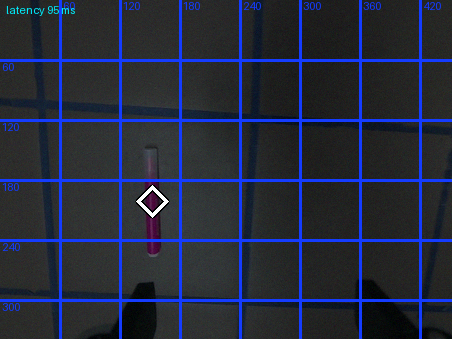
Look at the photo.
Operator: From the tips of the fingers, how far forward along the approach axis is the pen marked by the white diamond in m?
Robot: 0.234 m
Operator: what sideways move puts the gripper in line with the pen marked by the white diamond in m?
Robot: left: 0.105 m
